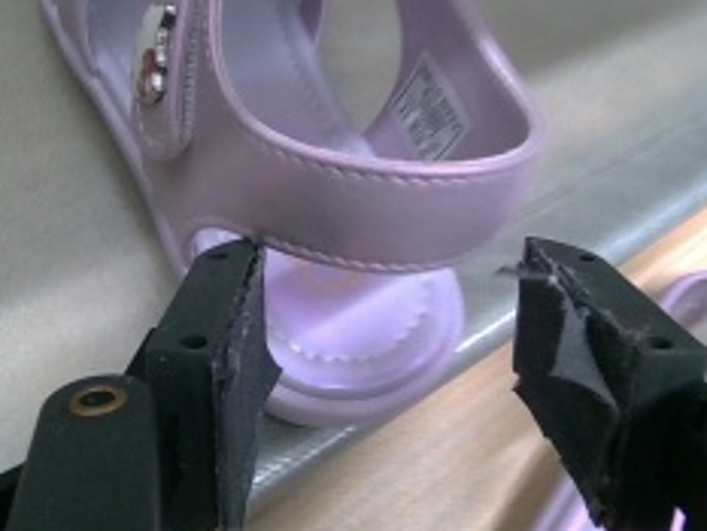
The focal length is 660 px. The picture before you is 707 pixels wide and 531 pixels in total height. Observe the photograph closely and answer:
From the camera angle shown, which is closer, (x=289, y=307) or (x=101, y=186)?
(x=289, y=307)

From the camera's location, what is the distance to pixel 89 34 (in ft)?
0.52

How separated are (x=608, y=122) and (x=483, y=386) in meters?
0.10

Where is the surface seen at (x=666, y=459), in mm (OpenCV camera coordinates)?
(35, 22, 75)

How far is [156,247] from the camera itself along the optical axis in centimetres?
15.2

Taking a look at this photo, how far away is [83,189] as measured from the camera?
155mm

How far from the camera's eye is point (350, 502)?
0.452 ft

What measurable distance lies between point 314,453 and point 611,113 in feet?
0.46

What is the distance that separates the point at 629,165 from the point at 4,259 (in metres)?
0.17

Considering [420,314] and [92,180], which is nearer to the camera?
[420,314]

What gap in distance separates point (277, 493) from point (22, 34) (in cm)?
13.7

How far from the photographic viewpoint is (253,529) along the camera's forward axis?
131 millimetres

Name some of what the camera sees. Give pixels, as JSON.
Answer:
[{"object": "lilac sandal", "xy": [301, 122]}]

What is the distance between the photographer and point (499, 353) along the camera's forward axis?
16.0 centimetres

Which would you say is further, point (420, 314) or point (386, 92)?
point (386, 92)

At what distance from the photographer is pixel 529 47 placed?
211mm

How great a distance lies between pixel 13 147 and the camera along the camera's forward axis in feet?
0.52

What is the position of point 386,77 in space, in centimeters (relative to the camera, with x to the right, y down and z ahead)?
(1.0, -5.5, 19.3)
